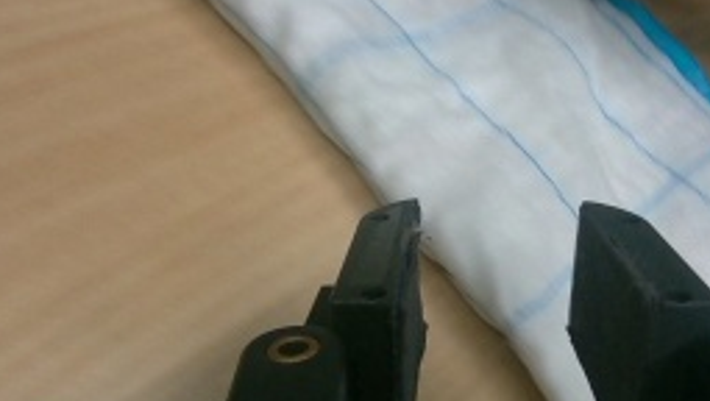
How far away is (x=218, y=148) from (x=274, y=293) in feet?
0.159

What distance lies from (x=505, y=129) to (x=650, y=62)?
7.4 cm

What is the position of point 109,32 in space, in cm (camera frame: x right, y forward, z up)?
(-7.4, 20.2, 5.2)

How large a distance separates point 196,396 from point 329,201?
2.40 inches

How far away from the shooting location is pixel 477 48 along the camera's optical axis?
20.9 cm

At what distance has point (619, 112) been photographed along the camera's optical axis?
0.199m

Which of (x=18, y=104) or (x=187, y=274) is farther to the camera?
(x=18, y=104)

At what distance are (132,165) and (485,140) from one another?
10.0 cm

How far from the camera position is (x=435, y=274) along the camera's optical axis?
0.521ft

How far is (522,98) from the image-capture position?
0.197 m

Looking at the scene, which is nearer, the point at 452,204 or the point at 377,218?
the point at 377,218

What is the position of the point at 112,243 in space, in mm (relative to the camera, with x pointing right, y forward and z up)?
(-58, 157, -11)

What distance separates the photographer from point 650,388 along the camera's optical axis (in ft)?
0.227

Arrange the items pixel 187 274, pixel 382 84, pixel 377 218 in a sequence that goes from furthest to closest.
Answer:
1. pixel 382 84
2. pixel 187 274
3. pixel 377 218

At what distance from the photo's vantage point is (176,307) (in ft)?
0.487

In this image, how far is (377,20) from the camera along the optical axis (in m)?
0.202

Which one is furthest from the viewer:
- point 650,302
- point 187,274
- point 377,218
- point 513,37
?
point 513,37

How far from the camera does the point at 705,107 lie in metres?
0.204

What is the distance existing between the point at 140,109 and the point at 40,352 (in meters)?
0.074

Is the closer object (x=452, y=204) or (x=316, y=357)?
(x=316, y=357)

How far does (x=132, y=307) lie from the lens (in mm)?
148

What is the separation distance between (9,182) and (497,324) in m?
0.128

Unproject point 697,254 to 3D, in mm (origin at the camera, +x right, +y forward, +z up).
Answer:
(101, 166, -16)
